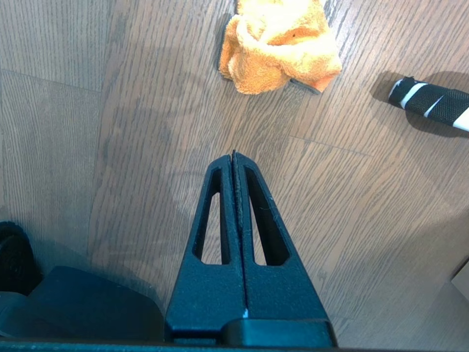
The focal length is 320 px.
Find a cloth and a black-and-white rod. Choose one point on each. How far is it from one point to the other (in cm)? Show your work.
Cloth: at (278, 46), depth ≈ 31.6 cm
Black-and-white rod: at (434, 105), depth ≈ 31.4 cm
Difference across the image ≈ 16.8 cm
Depth difference = 31.6 − 31.4 = 0.2 cm
Distance = √(difference across the image² + depth difference²) = √(16.8² + 0.2²) = 16.8 cm
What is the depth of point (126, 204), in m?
0.484
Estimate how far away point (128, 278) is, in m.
0.551
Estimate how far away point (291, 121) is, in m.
0.415
